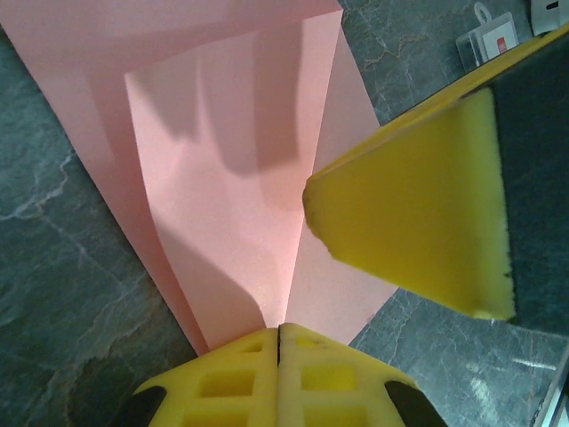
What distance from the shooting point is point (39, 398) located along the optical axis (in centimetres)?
6.4

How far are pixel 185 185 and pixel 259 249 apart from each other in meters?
0.027

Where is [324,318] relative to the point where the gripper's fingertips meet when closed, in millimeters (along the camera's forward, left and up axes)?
(16, -12, 2)

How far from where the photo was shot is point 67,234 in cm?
6.9

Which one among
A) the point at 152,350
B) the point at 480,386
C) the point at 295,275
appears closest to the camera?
the point at 152,350

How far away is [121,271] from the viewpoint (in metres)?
0.075

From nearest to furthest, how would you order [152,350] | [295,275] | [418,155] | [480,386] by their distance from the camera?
[418,155] < [152,350] < [295,275] < [480,386]

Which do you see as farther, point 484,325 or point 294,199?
point 484,325

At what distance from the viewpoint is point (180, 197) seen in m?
0.084

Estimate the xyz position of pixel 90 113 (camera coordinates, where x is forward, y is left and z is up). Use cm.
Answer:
(7.3, 4.0, 2.1)

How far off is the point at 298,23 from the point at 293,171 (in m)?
0.049

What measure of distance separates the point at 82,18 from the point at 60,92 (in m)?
0.018

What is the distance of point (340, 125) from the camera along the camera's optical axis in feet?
0.398

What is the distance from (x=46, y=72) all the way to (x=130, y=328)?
5.5 centimetres

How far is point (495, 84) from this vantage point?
4.8 cm

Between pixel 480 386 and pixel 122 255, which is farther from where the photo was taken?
pixel 480 386

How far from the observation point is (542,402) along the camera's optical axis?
0.700 ft

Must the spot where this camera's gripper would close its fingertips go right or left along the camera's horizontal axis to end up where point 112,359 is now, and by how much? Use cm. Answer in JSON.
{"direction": "left", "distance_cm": 3.6}

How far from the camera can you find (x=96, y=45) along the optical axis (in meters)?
0.075

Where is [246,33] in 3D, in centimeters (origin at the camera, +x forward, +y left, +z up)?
(10.1, 1.0, 5.2)

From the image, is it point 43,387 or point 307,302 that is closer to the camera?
point 43,387

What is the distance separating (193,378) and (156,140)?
5.2cm

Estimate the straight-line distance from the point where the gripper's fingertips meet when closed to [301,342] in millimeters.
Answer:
15

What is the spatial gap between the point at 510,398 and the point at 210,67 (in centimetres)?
22.1

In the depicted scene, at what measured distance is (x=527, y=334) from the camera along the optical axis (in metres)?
0.209

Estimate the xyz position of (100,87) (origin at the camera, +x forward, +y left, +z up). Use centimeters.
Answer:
(7.5, 3.9, 2.7)

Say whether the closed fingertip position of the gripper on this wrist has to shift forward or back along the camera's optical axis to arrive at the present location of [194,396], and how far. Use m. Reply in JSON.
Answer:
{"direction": "back", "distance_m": 0.033}
